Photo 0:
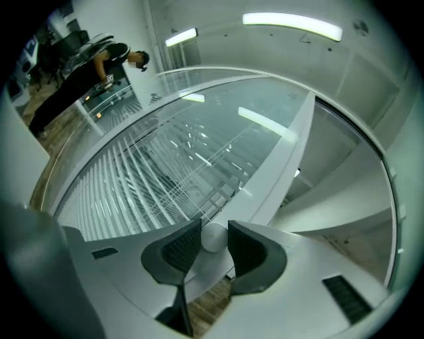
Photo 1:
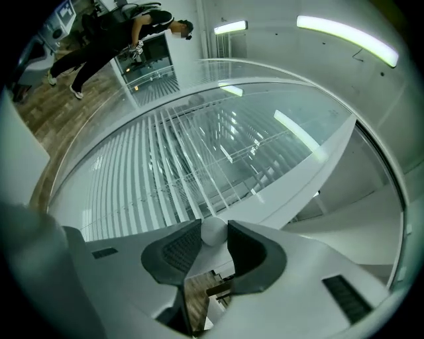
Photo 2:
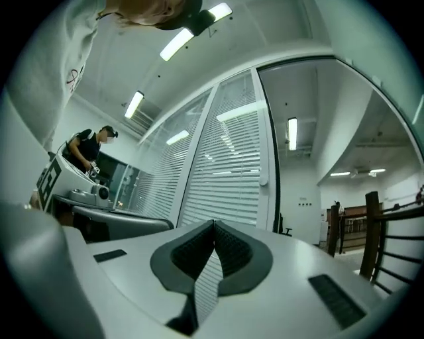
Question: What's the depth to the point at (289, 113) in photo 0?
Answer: 25.8 centimeters

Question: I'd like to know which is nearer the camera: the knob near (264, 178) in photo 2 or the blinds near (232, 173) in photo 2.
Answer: the knob

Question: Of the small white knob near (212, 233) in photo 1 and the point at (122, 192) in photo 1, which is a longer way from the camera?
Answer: the point at (122, 192) in photo 1

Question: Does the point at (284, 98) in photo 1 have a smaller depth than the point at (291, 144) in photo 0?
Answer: no

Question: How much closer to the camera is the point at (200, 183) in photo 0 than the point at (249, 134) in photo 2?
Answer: 28.3 centimeters

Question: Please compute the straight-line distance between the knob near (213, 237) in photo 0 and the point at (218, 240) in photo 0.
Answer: 0.6 centimeters

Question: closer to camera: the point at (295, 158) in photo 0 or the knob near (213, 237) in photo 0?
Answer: the knob near (213, 237) in photo 0

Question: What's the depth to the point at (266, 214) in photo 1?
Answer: 11.1 centimeters

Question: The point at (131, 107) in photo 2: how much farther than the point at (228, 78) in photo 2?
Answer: 100.3 centimeters

